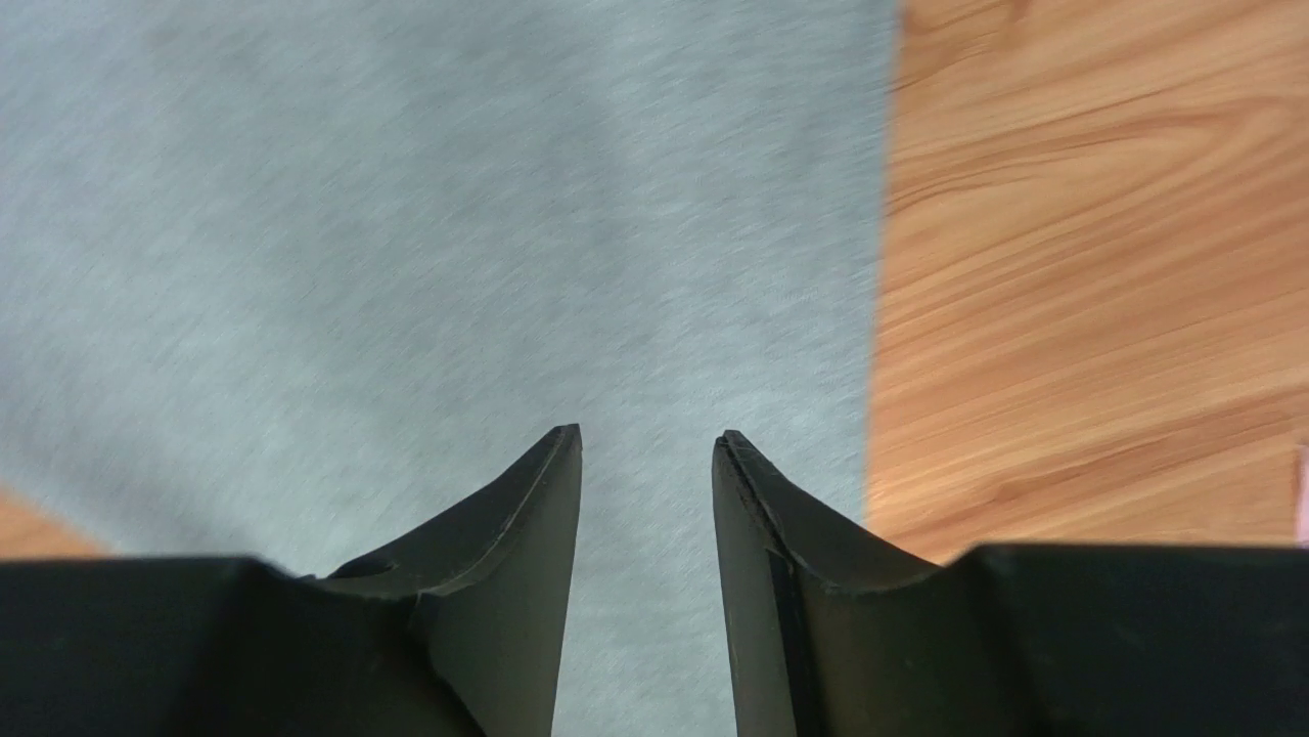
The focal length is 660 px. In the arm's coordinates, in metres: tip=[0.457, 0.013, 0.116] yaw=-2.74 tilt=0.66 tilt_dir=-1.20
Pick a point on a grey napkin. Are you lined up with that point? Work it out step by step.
Grey napkin: at (430, 231)
Going straight down, the gripper lands at: (639, 356)
Error right in the picture ≈ -0.073 m
Error up in the picture ≈ 0.045 m
Picture right, in the arm's axes = (cos(yaw), sin(yaw)) = (cos(-2.74), sin(-2.74)) = (-0.920, -0.391)
Picture up, in the arm's axes = (-sin(yaw), cos(yaw)) = (0.391, -0.920)
Move = error right * picture right + error up * picture up = -0.073 * (-0.920, -0.391) + 0.045 * (0.391, -0.920) = (0.085, -0.013) m
Target = tip + move = (0.457, 0.013) + (0.085, -0.013) = (0.542, 0.000) m
Distance to move = sqrt(0.085^2 + (-0.013)^2) = 0.086 m
Lined up (within 0.02 m)? 0.086 >= 0.02, so no
